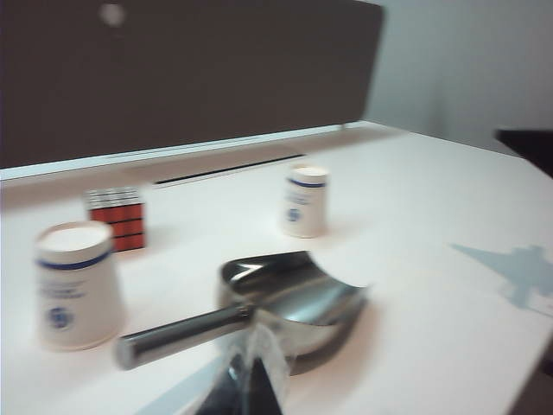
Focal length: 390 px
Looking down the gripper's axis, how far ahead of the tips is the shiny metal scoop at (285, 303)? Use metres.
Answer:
0.225
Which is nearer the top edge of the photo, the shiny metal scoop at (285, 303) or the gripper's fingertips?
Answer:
the shiny metal scoop at (285, 303)
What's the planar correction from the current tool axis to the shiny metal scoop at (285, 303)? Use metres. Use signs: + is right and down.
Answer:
0.009, 0.186
